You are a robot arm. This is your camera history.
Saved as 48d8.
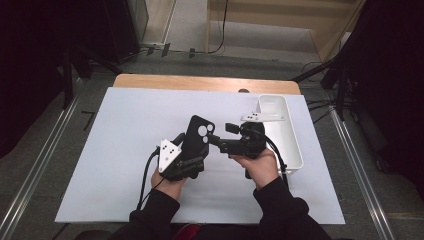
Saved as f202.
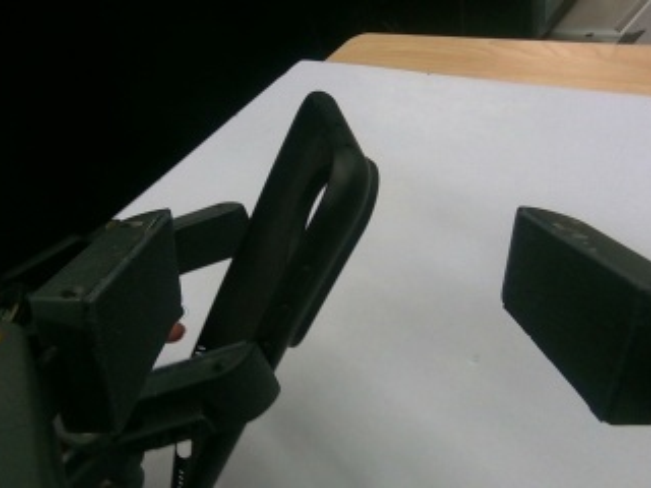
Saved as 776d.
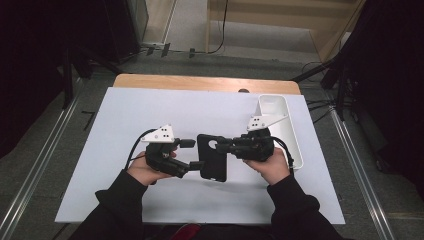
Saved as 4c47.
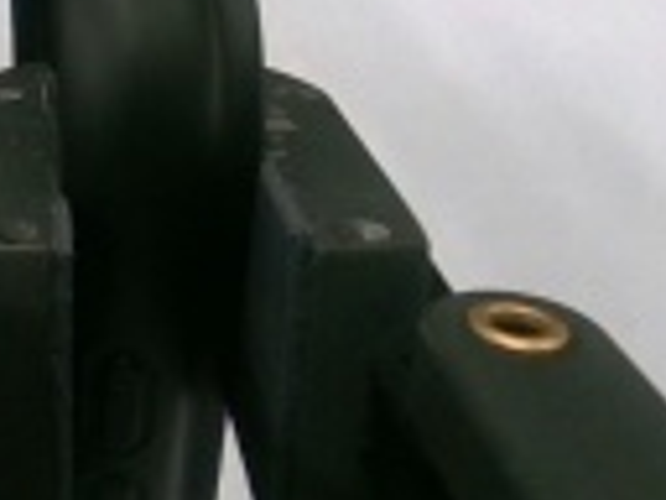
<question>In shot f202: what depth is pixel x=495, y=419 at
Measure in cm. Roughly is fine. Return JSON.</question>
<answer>{"value_cm": 23}</answer>
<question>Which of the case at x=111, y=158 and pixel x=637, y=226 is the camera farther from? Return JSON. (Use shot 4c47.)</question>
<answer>{"value": "pixel x=637, y=226"}</answer>
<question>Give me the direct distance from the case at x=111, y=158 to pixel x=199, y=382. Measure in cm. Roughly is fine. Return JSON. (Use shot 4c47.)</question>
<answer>{"value_cm": 2}</answer>
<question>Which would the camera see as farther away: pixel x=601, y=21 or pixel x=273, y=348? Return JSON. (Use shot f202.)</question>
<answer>{"value": "pixel x=601, y=21"}</answer>
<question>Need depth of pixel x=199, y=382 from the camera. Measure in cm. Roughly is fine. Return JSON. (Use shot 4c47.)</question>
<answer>{"value_cm": 9}</answer>
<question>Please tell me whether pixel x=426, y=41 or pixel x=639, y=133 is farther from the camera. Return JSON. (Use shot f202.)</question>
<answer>{"value": "pixel x=426, y=41"}</answer>
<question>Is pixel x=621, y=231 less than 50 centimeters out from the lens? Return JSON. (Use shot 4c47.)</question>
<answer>{"value": true}</answer>
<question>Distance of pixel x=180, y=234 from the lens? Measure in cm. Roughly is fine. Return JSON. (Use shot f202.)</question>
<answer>{"value_cm": 19}</answer>
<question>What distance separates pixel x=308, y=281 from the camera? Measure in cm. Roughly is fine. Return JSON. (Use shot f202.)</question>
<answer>{"value_cm": 11}</answer>
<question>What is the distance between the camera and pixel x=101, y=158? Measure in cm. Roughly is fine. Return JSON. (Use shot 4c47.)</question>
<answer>{"value_cm": 8}</answer>
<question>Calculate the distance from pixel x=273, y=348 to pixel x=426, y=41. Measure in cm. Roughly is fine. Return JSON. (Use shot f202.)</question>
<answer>{"value_cm": 53}</answer>
